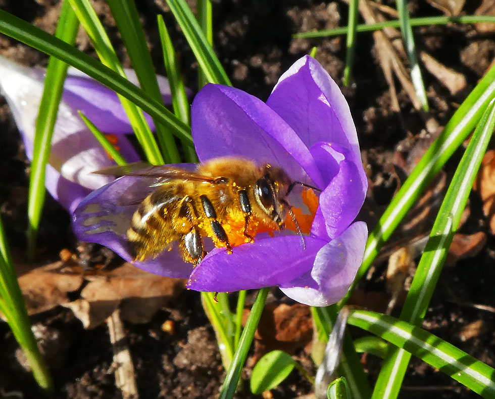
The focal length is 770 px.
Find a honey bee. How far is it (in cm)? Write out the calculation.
Pixel: (207, 205)
Edge pixels: (132, 217), (316, 188)
Span in the image = √((316 - 132)² + (217 - 188)²) = 186 px
Real span ≈ 1.6 cm
Distance = focal length × real span / span in the image = 770 × 1.6 / 186 = 6.6 cm
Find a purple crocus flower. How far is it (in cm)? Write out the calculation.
Pixel: (278, 141)
Edge pixels: (84, 240), (358, 149)
Span in the image = √((358 - 84)² + (240 - 149)²) = 289 px
Real span ≈ 2.4 cm
Distance = focal length × real span / span in the image = 770 × 2.4 / 289 = 6.4 cm
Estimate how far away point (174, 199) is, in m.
0.065
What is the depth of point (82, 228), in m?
0.066
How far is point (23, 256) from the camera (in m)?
0.092
